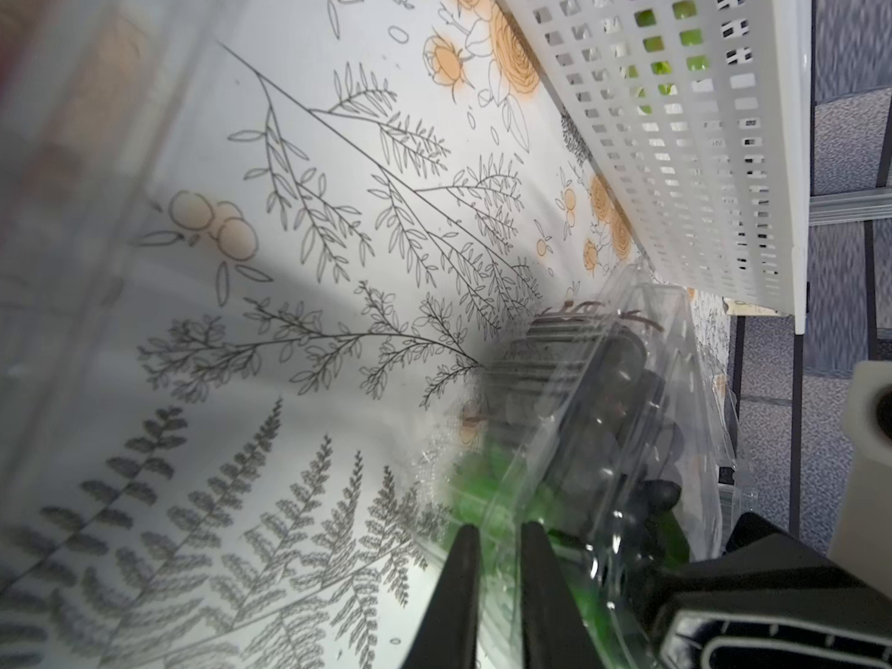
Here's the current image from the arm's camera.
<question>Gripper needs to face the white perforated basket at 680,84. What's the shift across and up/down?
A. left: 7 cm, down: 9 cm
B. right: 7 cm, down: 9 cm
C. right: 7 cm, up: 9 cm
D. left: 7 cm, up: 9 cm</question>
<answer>C.</answer>
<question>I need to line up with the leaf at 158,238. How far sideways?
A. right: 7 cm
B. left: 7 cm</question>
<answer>B.</answer>
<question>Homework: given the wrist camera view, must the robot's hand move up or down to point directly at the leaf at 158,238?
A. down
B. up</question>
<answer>B.</answer>
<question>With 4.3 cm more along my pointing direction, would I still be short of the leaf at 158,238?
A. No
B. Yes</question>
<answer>A.</answer>
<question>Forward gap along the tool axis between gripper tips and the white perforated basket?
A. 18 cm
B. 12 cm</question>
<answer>B.</answer>
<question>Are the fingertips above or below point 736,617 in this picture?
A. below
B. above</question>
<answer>B.</answer>
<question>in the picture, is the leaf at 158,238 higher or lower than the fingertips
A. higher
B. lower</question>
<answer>A.</answer>
